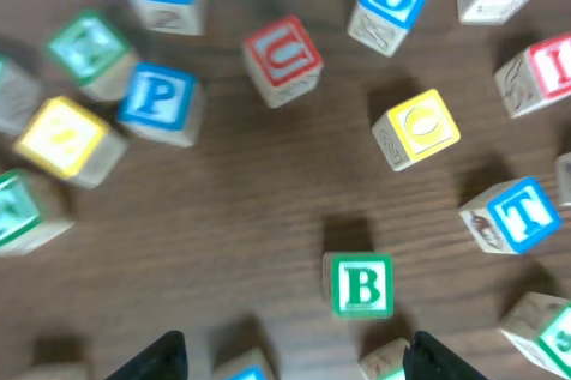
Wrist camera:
Operator: how far left or right do the fingers have to go to be in line with the yellow block at pixel (419,118)
Give it in cm.
Robot: right 6.4 cm
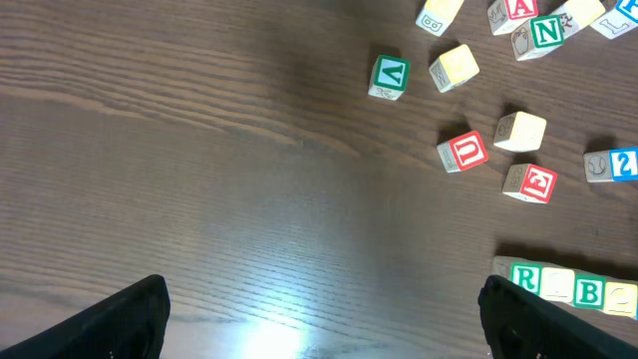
Operator: how far left or right do the fingers have to go to be in line with the yellow block at pixel (621,293)
Give it in cm.
Robot: right 27.8 cm
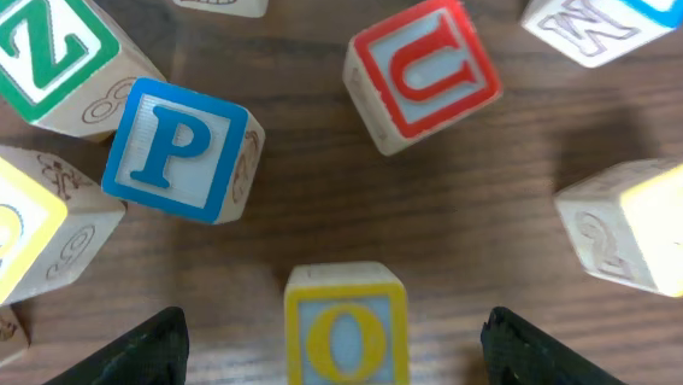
Operator: how far left or right do the fingers have to go to be in line with the yellow block at pixel (5,215)
Give it in cm.
Robot: left 7.6 cm
